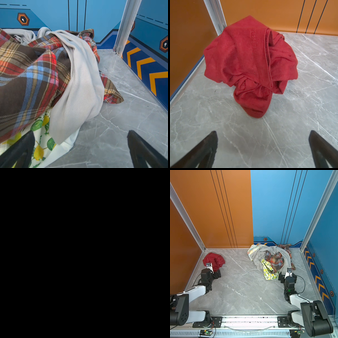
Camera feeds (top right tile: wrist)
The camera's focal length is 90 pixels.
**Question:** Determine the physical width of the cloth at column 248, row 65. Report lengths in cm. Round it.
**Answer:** 16 centimetres, roughly.

